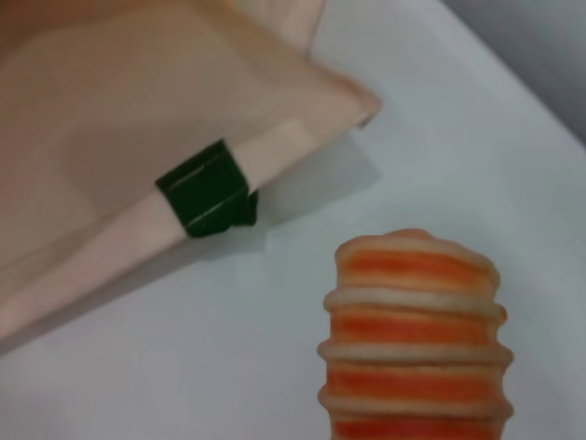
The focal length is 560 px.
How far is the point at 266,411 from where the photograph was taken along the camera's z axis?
0.254m

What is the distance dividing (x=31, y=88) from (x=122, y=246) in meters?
0.104

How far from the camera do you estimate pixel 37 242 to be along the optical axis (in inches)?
10.20

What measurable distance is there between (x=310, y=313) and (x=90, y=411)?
0.107m

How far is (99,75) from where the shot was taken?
0.296 m

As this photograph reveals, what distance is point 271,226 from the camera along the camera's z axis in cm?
28.6

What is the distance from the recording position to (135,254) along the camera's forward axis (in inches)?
10.01

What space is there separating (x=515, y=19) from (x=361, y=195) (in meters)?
0.173

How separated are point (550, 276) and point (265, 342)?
148 mm

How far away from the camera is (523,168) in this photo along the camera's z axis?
308 millimetres

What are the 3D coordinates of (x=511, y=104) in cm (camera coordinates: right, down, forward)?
(12.5, -6.6, 32.4)

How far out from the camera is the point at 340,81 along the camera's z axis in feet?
0.906

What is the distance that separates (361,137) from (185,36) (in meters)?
0.109

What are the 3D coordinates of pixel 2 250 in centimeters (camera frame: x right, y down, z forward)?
(-13.0, 1.4, 25.7)

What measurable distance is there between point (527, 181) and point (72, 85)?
0.245 meters

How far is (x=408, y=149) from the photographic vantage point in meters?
0.308

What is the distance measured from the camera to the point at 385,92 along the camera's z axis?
1.058 feet

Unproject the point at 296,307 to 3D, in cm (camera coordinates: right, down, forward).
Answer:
(0.2, 4.2, 27.2)
